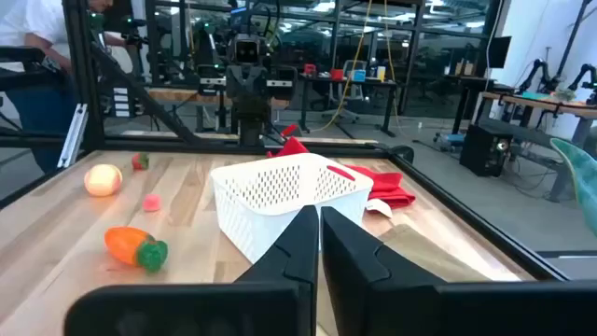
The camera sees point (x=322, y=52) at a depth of 152.2 inches.
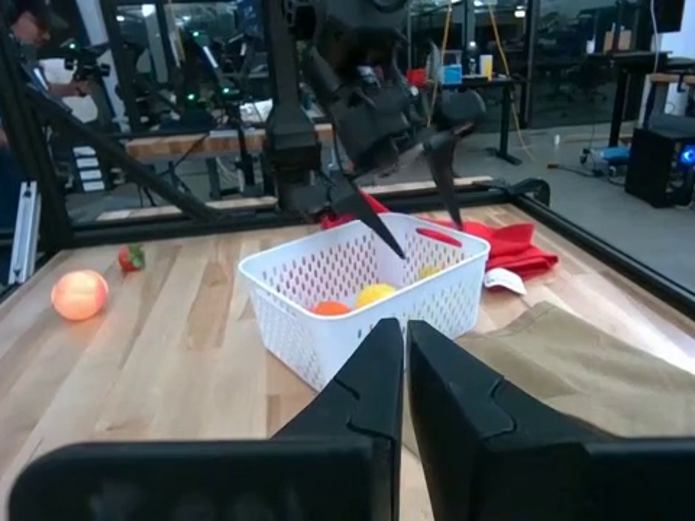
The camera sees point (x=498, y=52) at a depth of 143.8 inches.
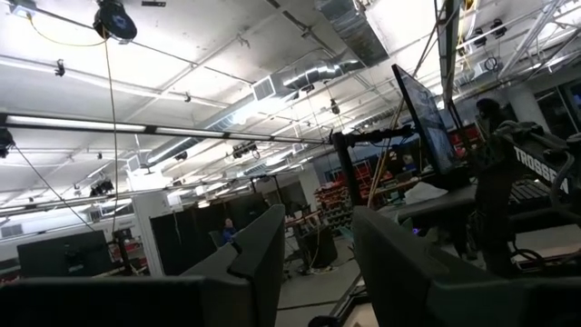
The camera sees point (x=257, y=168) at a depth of 202.9 inches.
